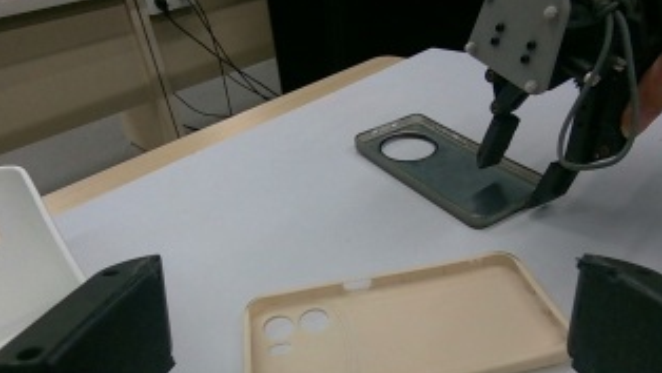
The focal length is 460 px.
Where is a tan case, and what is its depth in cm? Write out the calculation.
Pixel: (403, 329)
Endpoints: (245, 364), (554, 306)
Apparent span = sqrt((554 - 245)**2 + (364 - 306)**2) = 314 px
Real span ~ 17.2 cm
Distance from the camera = focal length * real span / apparent span = 460 * 17.2 / 314 = 25.2 cm
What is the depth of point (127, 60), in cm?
154.0
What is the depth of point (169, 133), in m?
1.765
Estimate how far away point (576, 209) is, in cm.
33.1
